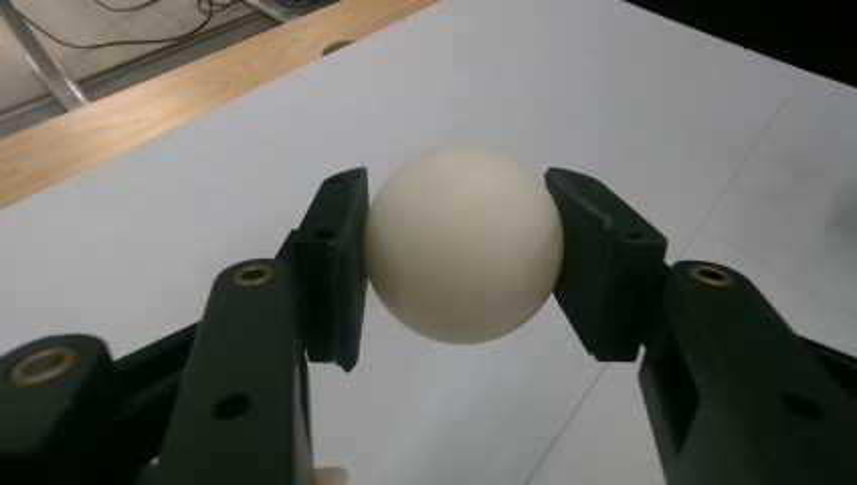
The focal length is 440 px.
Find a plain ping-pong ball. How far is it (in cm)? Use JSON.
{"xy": [461, 245], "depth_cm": 9.0}
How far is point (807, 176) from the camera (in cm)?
30.3
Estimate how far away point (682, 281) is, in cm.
7.5
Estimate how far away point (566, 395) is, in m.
0.199
